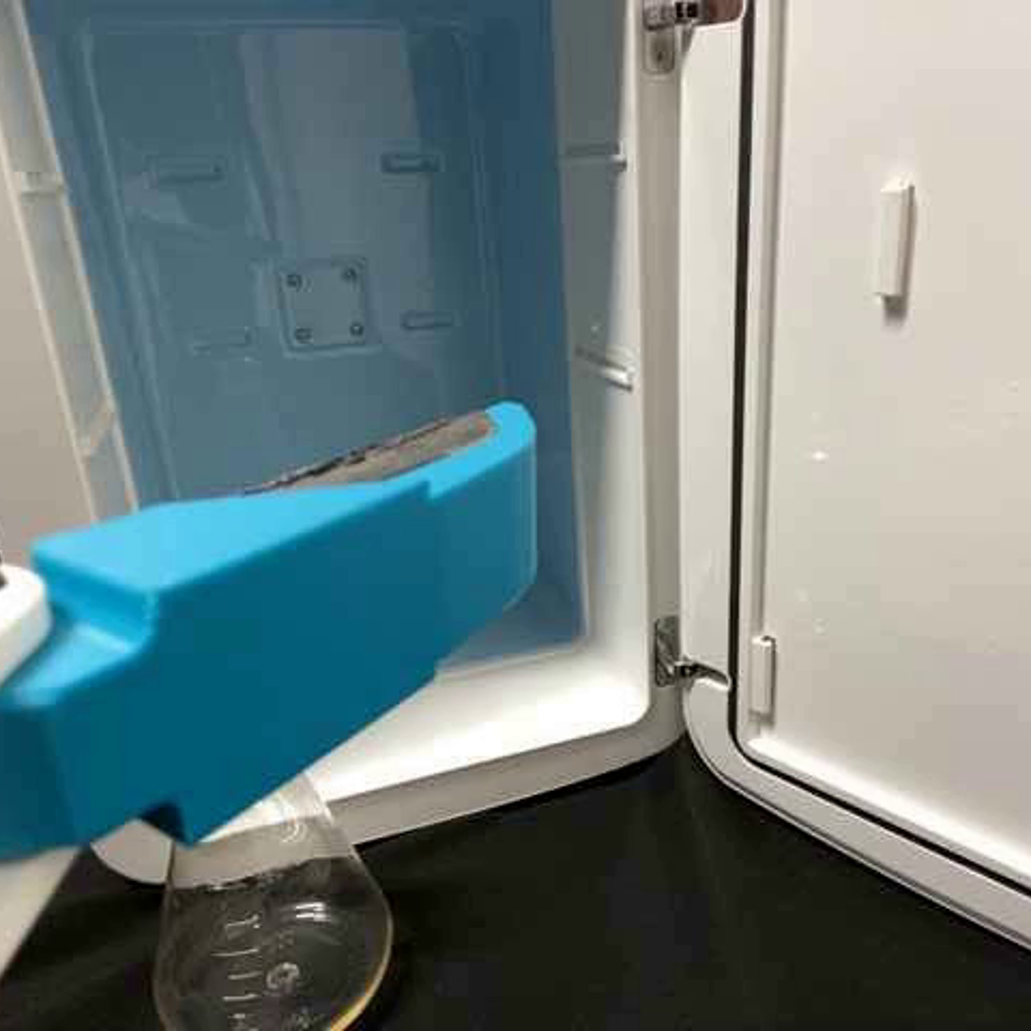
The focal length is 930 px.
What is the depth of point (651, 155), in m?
0.36
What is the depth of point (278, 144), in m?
0.50
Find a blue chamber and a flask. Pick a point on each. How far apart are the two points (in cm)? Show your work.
Blue chamber: at (312, 282), depth ≈ 53.4 cm
Flask: at (273, 935), depth ≈ 34.7 cm
Gap in the image plane ≈ 28.9 cm
Depth gap = 53.4 - 34.7 = 18.7 cm
Total distance = √(gap in the image plane² + depth gap²) = √(28.9² + 18.7²) = 34.4 cm
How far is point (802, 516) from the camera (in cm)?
36.6
